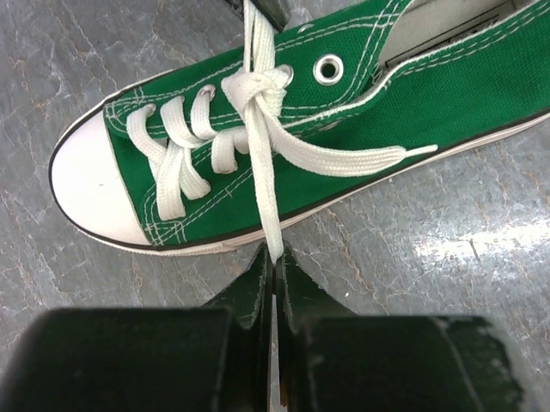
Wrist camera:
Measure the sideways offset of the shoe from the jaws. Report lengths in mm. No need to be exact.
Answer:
23 mm left.
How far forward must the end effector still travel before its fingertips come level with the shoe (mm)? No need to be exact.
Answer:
16 mm.
